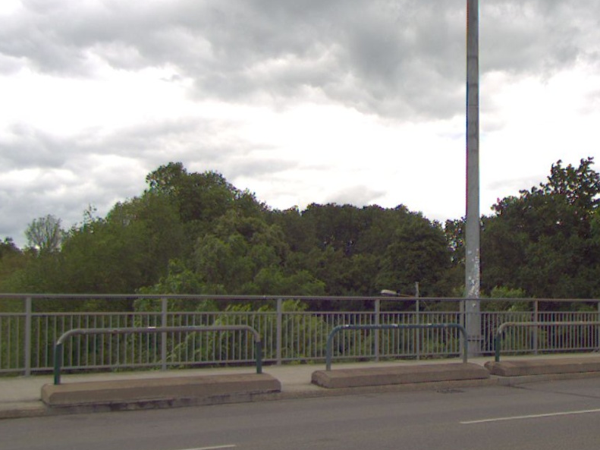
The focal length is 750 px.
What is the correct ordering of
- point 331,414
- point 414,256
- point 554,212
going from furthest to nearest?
point 414,256 → point 554,212 → point 331,414

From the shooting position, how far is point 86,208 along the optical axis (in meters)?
54.3

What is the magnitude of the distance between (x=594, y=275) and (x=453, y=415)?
41458 mm

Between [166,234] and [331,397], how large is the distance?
193ft

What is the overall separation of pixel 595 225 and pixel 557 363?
34605 mm

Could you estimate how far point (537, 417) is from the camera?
27.5 feet

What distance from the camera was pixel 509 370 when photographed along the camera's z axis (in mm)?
13251

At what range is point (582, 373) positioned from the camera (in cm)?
1349

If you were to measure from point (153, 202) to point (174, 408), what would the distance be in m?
58.2

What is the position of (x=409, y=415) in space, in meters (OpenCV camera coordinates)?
(1.29, 2.16, 8.64)

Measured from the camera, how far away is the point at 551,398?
10066 millimetres

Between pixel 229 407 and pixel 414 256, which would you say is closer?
pixel 229 407

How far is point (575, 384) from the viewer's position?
11.7m

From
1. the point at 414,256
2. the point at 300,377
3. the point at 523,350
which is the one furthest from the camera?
the point at 414,256

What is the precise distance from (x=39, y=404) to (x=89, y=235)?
4391 centimetres

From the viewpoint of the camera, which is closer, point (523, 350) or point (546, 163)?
point (523, 350)

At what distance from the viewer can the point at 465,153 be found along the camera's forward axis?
17.6 meters

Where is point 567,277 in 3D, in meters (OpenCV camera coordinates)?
(16.59, 3.14, 45.48)

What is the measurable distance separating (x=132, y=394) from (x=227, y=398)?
50.0 inches

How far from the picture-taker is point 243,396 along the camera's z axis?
10398mm

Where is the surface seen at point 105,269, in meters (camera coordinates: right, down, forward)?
(-13.62, 3.02, 53.06)

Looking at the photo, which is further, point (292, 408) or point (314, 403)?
point (314, 403)

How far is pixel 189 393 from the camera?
10.4 metres
